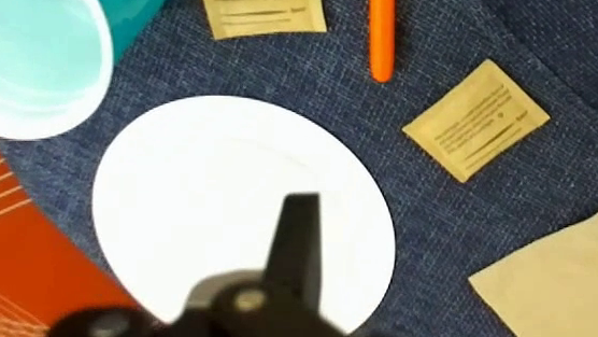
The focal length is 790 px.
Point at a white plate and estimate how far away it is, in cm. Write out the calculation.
Position in the image: (208, 160)
Edge pixels: (93, 202), (390, 220)
Size in the image = sqrt((390 - 93)**2 + (220 - 202)**2) = 298 px
Actual size ~ 18.5 cm
Distance from the camera = focal length * actual size / size in the image = 790 * 18.5 / 298 = 49.0 cm
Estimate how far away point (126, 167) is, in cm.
47.9
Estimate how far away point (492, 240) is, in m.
0.468
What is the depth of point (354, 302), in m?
0.504
